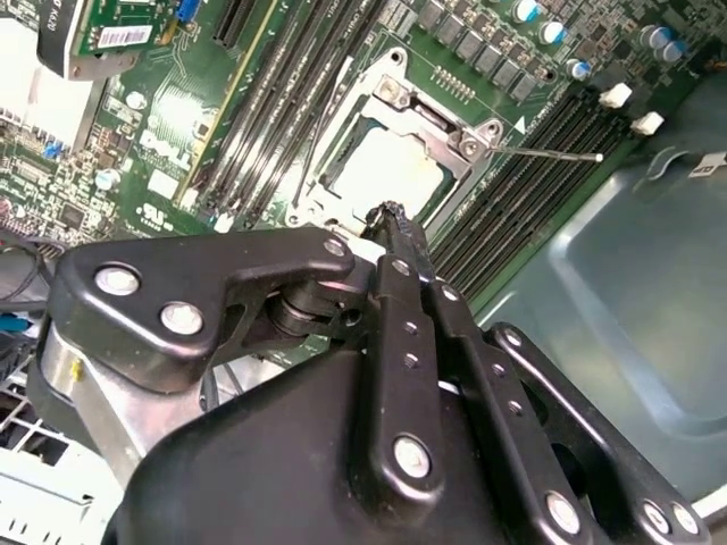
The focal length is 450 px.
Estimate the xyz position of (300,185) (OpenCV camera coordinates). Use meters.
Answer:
(-0.031, -0.042, 0.228)

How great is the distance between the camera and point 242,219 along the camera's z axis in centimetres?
23.4

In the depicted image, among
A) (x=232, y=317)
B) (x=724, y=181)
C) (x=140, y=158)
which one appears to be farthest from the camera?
(x=140, y=158)

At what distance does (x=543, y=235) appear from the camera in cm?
24.1

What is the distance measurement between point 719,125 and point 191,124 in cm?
23.4

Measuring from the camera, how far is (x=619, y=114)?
0.197 m

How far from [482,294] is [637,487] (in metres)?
0.175

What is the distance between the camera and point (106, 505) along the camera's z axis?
0.240 m

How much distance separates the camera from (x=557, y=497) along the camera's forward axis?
0.228 ft

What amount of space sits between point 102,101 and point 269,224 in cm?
9.9

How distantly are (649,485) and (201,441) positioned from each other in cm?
8.8

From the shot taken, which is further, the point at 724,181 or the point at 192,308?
the point at 724,181

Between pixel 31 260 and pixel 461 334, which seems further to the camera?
pixel 31 260

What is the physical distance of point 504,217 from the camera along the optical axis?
0.771ft

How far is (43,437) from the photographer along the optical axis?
0.243 m

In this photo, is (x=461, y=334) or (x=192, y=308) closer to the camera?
(x=192, y=308)

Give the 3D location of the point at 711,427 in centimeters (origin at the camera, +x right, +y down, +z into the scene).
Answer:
(10.0, 4.5, 12.7)

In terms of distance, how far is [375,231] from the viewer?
0.166m

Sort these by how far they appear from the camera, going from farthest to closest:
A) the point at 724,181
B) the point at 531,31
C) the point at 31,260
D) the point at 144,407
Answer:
1. the point at 31,260
2. the point at 531,31
3. the point at 724,181
4. the point at 144,407

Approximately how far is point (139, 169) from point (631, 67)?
242mm

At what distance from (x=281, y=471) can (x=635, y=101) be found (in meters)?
0.208

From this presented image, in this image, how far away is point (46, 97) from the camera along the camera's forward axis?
206mm

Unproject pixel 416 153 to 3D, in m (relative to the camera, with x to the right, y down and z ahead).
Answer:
(0.026, -0.055, 0.216)
